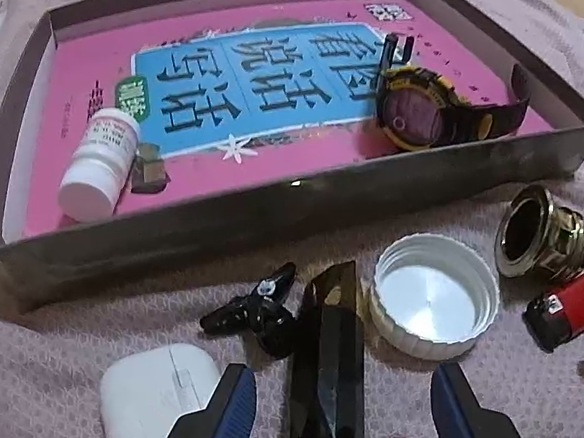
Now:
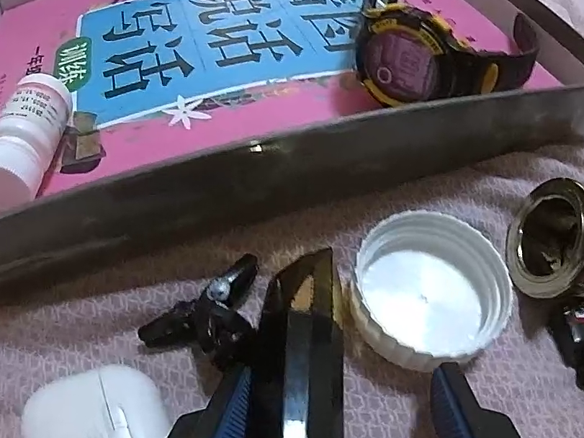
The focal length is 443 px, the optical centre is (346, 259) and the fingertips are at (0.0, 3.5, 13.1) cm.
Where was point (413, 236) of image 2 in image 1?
[421, 253]
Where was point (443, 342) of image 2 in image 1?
[442, 335]
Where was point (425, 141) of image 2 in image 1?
[432, 178]
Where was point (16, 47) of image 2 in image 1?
[76, 79]
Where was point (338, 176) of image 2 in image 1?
[361, 205]
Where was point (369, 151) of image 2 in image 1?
[386, 186]
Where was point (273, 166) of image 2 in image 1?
[309, 196]
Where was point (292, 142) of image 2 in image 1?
[324, 179]
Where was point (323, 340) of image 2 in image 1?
[349, 333]
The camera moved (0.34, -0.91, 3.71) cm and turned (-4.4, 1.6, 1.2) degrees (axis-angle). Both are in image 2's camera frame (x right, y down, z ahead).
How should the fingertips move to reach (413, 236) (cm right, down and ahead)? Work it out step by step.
Same point in image 1: (421, 253)
Lens distortion: small
With the camera's turn undone = (421, 253) rotated by (4.4, -1.6, -1.2) degrees = (408, 218)
Disparity in y = 218 - 236 = -18 px
Pixels from centre = 218 - 259 = -41 px
Depth = (focal length × move down - pixels from centre × move ahead) / disparity = (443 × (-0.91) - (-41) × 3.71) / (-18) = (-403.13 - (-152.11)) / (-18) = -251.02 / (-18) = 13.9 cm
Right of the camera = (x - centre x) × depth / focal length = (413 - 346) × 13.9 / 443 = 2.1 cm
Down from the camera = (y - centre y) × depth / focal length = (236 - 259) × 13.9 / 443 = -0.7 cm
Offset = (right, down, depth) - fingertips = (2.1, -0.7, 13.9) - (0.0, 3.5, 13.1) = (2.1, -4.2, 0.8) cm
Between the fingers? no
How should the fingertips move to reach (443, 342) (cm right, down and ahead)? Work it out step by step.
Same point in image 1: (442, 335)
Lens distortion: small
With the camera's turn undone = (442, 335) rotated by (4.4, -1.6, -1.2) degrees = (429, 298)
Disparity in y = 298 - 342 = -44 px
Pixels from centre = 298 - 259 = 39 px
Depth = (focal length × move down - pixels from centre × move ahead) / disparity = (443 × (-0.91) - 39 × 3.71) / (-44) = (-403.13 - 144.69) / (-44) = -547.82 / (-44) = 12.5 cm
Right of the camera = (x - centre x) × depth / focal length = (443 - 346) × 12.5 / 443 = 2.7 cm
Down from the camera = (y - centre y) × depth / focal length = (342 - 259) × 12.5 / 443 = 2.3 cm
Offset = (right, down, depth) - fingertips = (2.7, 2.3, 12.5) - (0.0, 3.5, 13.1) = (2.7, -1.2, -0.6) cm
Between the fingers? maybe
